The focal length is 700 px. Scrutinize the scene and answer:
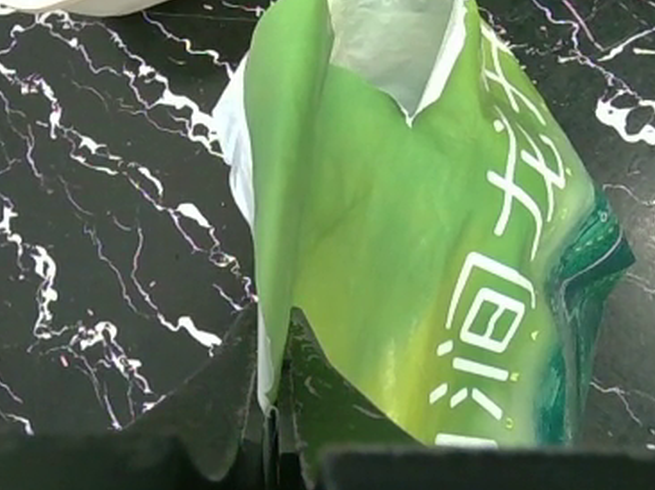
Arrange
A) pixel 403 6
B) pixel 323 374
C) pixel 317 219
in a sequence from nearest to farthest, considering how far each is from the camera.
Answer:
pixel 323 374, pixel 317 219, pixel 403 6

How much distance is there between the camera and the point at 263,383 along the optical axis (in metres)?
0.10

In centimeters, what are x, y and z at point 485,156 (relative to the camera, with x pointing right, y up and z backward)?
(4.2, 2.4, -19.1)

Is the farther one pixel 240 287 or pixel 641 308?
pixel 240 287

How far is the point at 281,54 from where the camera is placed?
0.12m

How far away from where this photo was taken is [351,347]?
0.16 meters

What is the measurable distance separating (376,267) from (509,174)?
2.19 inches

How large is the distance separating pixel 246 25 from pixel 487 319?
310 millimetres

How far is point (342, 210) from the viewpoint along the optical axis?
15.9 centimetres

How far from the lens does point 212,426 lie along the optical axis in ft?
0.27

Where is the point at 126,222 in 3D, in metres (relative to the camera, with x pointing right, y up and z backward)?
(-0.136, 0.015, -0.463)

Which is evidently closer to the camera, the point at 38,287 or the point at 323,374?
the point at 323,374

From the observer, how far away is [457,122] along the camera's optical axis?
185 millimetres

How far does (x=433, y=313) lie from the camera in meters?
0.18

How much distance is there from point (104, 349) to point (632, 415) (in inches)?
12.54

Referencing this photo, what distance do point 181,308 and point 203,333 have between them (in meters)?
0.02

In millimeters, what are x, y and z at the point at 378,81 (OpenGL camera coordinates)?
(12, 41, -175)

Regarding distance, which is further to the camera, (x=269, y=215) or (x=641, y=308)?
(x=641, y=308)

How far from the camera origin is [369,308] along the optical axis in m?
0.17

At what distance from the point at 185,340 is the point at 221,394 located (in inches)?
14.11

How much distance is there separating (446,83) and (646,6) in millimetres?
239

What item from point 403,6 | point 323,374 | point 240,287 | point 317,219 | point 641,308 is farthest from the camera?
point 240,287

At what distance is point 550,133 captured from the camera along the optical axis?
8.97 inches
